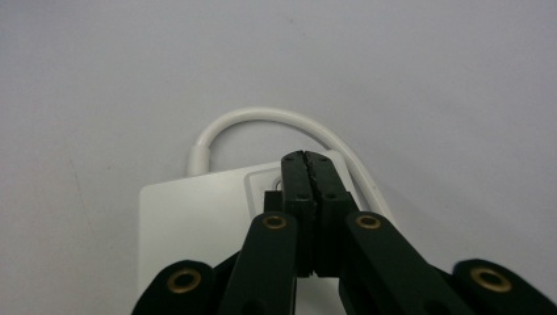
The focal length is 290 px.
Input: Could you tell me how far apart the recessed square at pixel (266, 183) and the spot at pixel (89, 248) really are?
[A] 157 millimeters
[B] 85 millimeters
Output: B
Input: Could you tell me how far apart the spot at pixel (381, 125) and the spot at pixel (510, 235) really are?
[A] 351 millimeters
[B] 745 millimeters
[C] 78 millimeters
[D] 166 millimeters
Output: C
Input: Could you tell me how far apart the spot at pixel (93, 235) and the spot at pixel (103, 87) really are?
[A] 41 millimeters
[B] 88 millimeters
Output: B
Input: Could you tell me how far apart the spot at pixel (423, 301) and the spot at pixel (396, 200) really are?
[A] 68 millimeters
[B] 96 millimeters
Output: B
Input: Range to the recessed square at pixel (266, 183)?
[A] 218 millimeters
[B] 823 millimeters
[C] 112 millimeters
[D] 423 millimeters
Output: C
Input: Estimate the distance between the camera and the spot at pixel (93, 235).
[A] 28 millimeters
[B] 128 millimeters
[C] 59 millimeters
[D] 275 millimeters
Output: B
